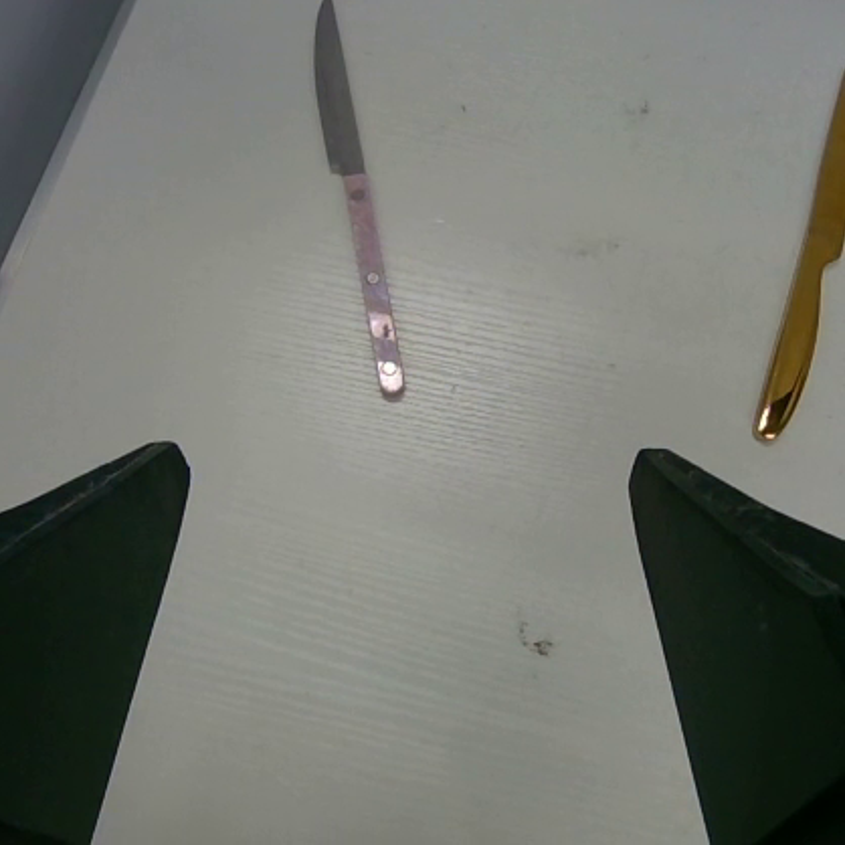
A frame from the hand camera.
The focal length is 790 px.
Suppose the image is cut down the middle and the two halves trade places. Would the gold knife at x=809, y=290 then sit in the right-hand half?
Answer:
no
If a cursor that belongs on the pink-handled knife at x=360, y=249 sat on the gold knife at x=809, y=290 instead, which way would it be off, left or right?
Answer:
right
